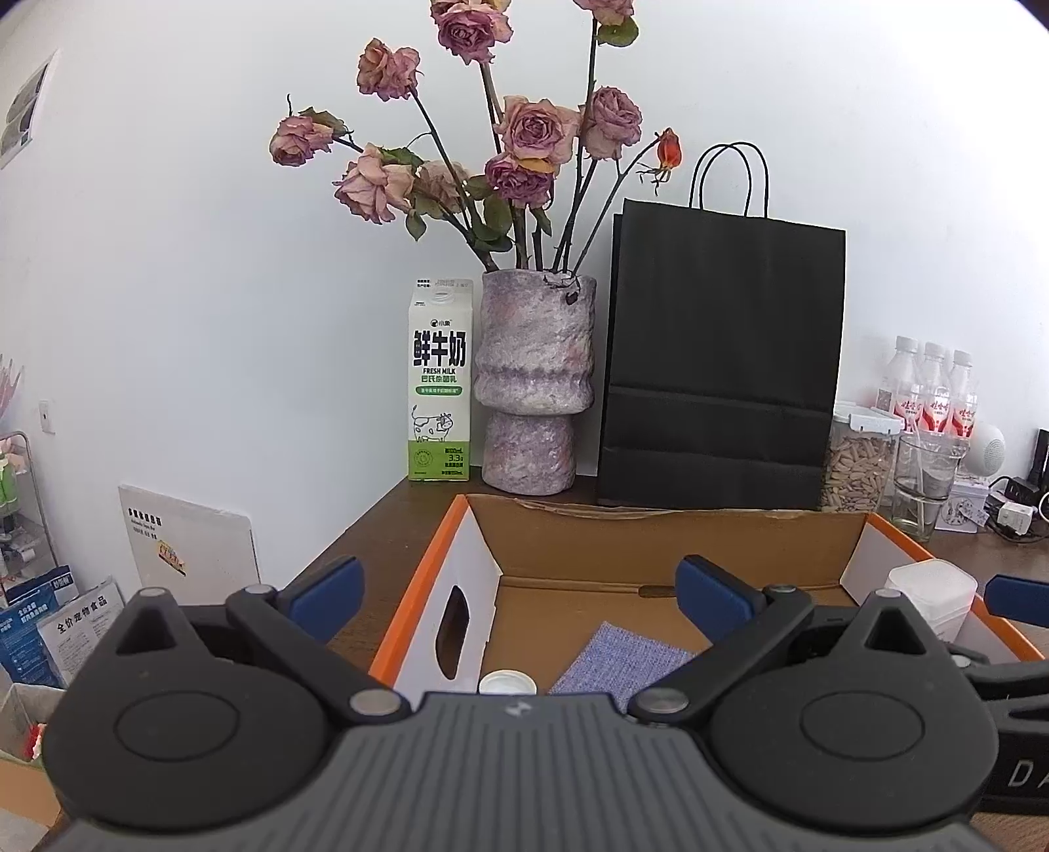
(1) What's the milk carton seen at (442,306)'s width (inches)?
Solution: around 2.7 inches
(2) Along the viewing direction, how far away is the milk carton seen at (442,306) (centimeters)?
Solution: around 52.1 centimeters
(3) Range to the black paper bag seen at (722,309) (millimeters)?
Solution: around 462 millimeters
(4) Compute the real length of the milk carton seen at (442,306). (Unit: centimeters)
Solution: around 23.2 centimeters
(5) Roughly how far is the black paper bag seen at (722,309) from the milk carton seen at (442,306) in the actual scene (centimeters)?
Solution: around 29.9 centimeters
